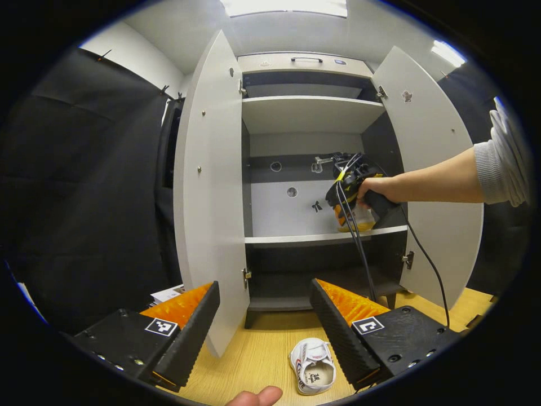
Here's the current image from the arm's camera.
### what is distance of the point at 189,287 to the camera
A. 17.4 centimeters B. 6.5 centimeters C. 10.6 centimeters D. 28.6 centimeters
A.

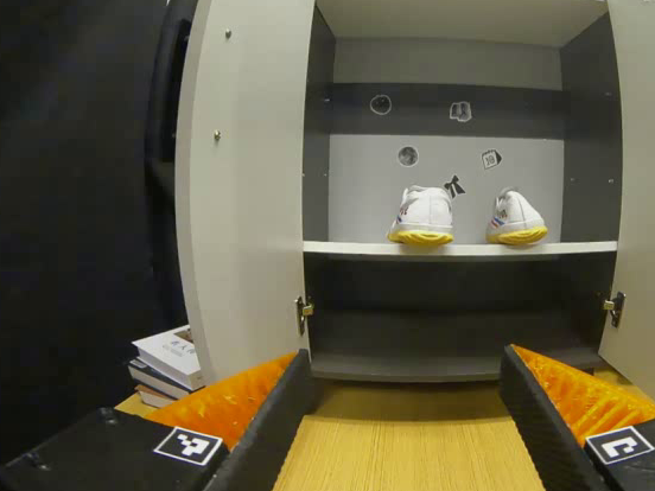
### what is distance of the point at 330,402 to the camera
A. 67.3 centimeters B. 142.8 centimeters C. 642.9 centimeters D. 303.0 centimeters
A.

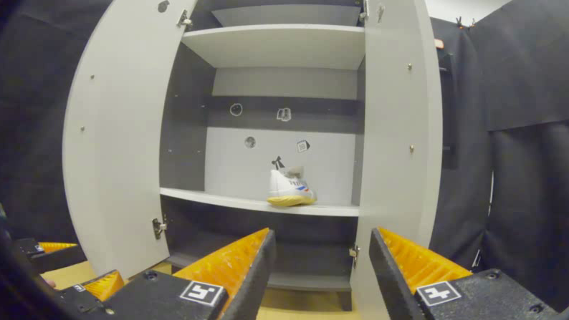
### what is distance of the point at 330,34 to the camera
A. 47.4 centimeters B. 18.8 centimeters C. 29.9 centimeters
A.

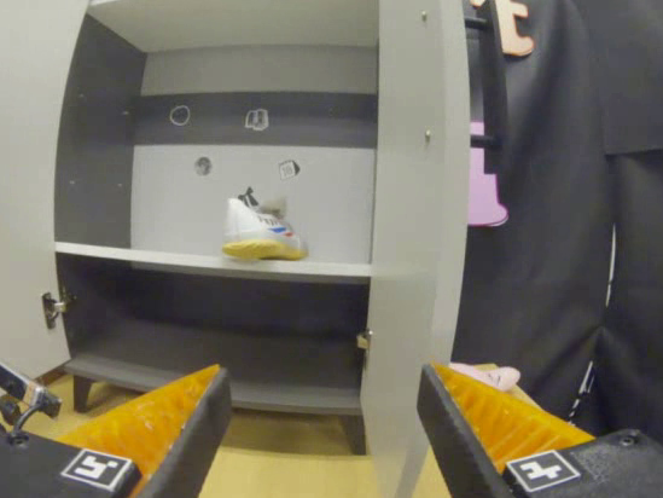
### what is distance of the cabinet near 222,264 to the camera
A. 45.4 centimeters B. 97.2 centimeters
A.

